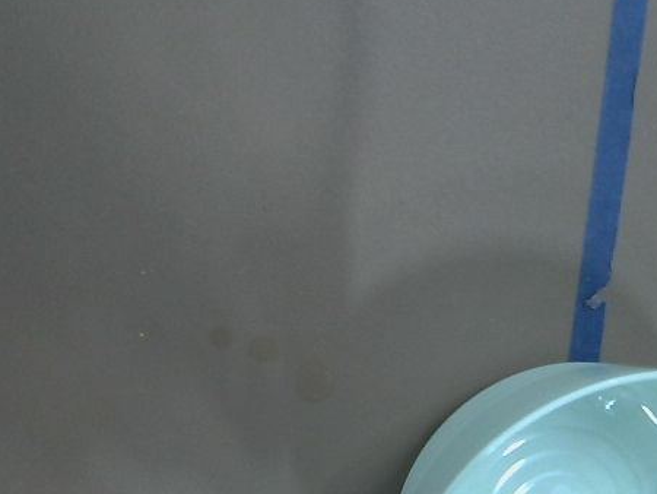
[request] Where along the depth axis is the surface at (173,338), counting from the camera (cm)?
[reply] 17.2 cm from the camera.
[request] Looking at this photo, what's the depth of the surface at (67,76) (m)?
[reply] About 0.162 m.
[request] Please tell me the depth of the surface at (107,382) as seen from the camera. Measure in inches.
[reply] About 6.8 in.
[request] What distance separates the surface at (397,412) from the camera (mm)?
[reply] I'd say 182 mm.
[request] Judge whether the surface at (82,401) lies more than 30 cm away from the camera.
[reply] no
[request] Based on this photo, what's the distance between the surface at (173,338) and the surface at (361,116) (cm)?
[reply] Roughly 7.3 cm.
